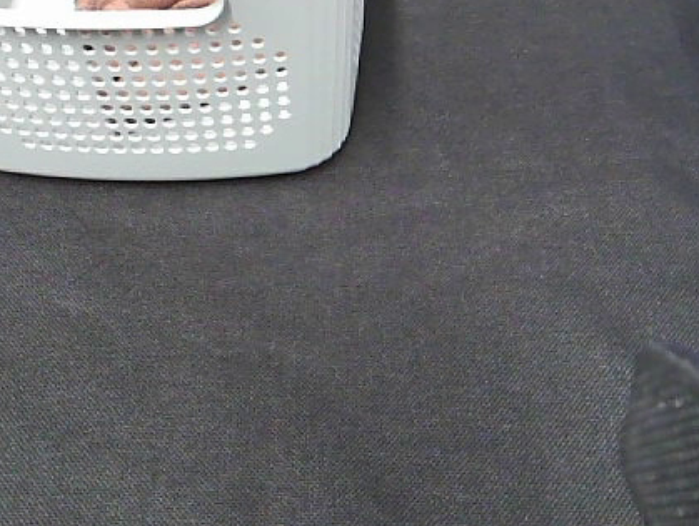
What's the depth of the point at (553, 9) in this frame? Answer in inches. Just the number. 22.2
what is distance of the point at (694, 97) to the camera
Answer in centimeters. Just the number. 51.3
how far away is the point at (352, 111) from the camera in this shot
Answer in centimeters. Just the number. 49.9
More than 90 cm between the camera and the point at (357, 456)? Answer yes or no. No
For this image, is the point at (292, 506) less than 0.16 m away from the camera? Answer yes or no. No
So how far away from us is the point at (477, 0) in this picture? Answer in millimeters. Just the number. 571
